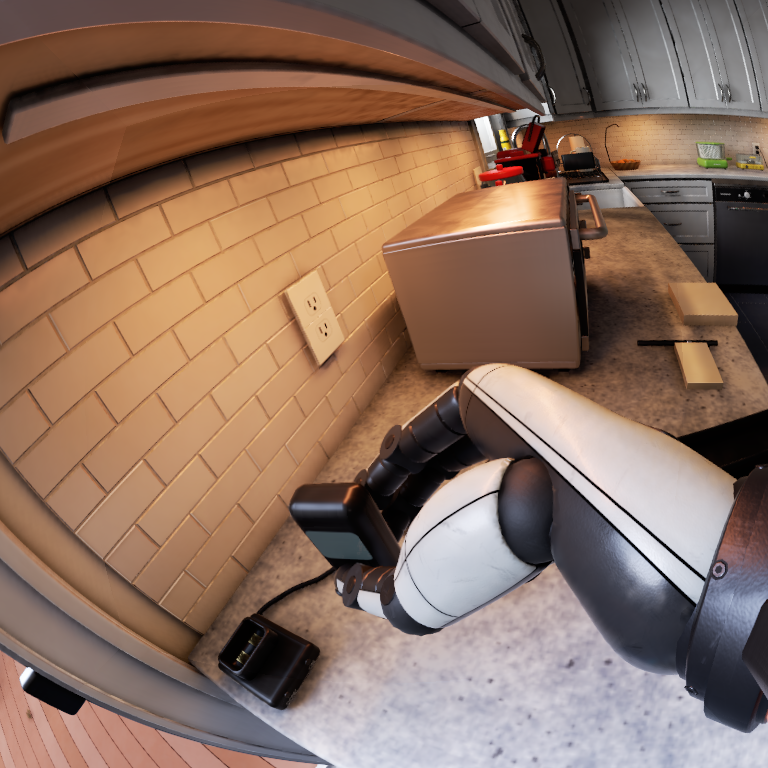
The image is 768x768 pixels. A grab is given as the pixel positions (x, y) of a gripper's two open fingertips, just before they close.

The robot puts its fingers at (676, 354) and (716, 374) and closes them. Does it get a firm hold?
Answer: No

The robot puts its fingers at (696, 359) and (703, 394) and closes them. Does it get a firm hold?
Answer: No

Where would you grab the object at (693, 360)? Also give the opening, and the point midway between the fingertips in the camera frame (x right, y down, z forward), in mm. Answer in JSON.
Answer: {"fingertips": [[674, 366], [717, 361]], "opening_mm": 82, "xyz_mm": [477, -30, 445]}

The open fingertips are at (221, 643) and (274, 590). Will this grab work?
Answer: No

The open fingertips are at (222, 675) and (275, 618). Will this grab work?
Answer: Yes

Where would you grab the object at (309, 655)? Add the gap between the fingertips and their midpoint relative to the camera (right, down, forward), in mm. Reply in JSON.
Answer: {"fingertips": [[243, 692], [284, 622]], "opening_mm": 90, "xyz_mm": [-119, 273, 298]}

